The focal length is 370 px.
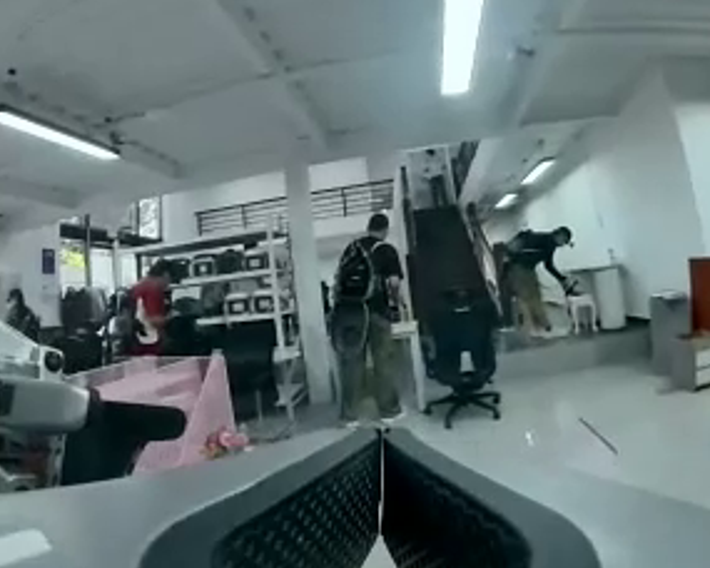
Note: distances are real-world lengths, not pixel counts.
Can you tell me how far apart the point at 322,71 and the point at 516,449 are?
9.810 ft

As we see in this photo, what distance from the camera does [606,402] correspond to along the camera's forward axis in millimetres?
2555

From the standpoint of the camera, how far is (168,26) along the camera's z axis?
1.91m

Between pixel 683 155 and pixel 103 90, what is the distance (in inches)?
189.79

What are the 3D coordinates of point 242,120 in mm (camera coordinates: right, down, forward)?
(-1099, -1549, 3378)

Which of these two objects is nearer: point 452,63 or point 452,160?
point 452,63

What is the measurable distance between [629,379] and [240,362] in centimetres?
328.0

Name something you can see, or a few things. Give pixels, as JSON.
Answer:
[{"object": "organizer", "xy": [185, 402]}]

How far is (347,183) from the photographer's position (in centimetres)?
597.7

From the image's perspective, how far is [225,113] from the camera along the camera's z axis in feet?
10.44

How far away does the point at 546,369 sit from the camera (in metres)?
3.60

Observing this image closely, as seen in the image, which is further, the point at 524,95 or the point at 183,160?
the point at 183,160

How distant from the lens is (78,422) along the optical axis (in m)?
0.19

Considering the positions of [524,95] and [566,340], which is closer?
[524,95]

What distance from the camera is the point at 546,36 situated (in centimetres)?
203.7

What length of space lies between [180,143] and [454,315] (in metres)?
3.25

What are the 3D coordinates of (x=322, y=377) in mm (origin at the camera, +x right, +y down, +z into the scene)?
(-346, 989, 3983)

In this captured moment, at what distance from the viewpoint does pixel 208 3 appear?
1587 millimetres
